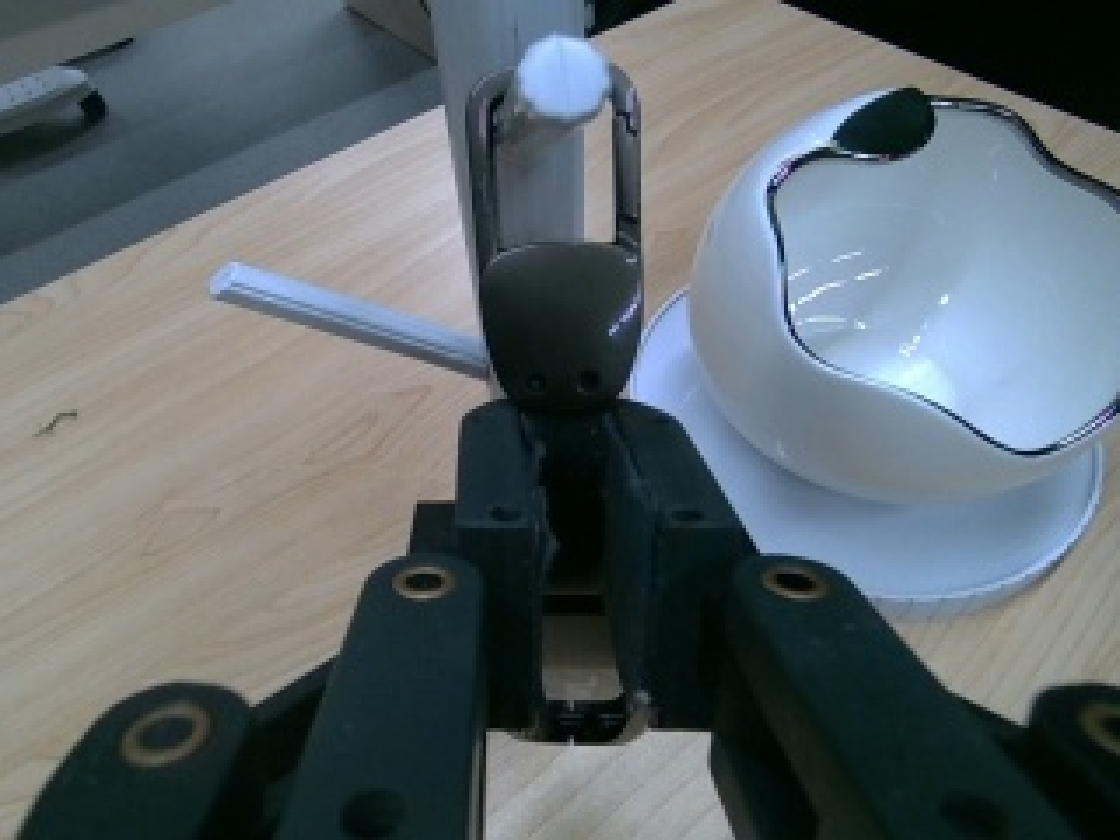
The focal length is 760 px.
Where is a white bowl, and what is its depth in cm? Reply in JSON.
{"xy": [922, 292], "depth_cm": 28.3}
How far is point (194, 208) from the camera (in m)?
1.461
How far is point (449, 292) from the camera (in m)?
0.366
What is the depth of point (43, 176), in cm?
157.4
